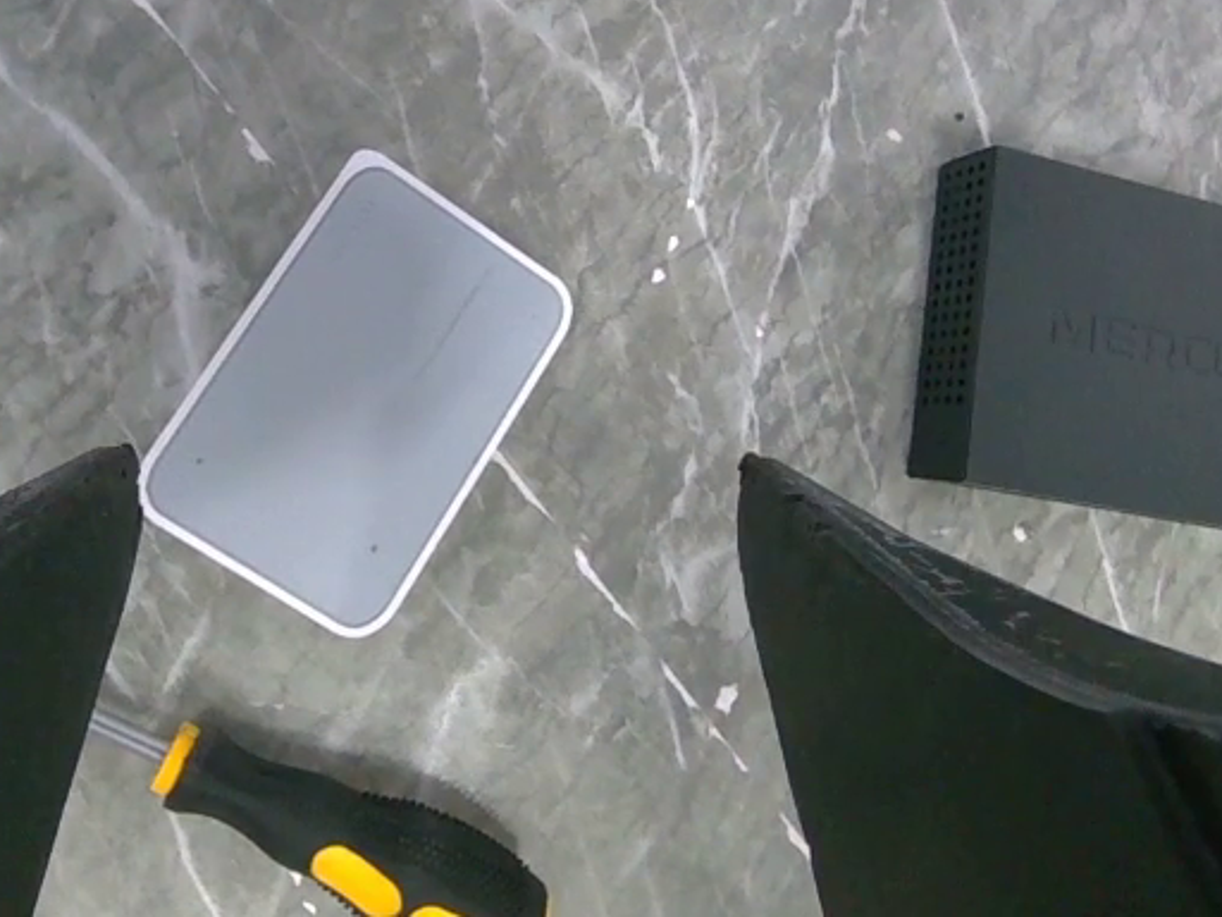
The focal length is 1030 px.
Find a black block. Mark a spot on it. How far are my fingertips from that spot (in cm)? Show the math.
Where the fingertips would meet: at (434, 471), depth ≈ 14.9 cm
Black block: at (1158, 330), depth ≈ 30.9 cm
Ahead = object depth − fingertip depth = 30.9 − 14.9 = 16.0 cm
Right of the fingertips ≈ 21.3 cm
Down from the fingertips ≈ -2.3 cm
Distance = √(ahead² + right² + down²) = √(16.0² + 21.3² + (-2.3)²) = 26.7 cm
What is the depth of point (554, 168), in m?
0.291
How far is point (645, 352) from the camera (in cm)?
29.4
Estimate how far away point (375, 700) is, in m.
0.268
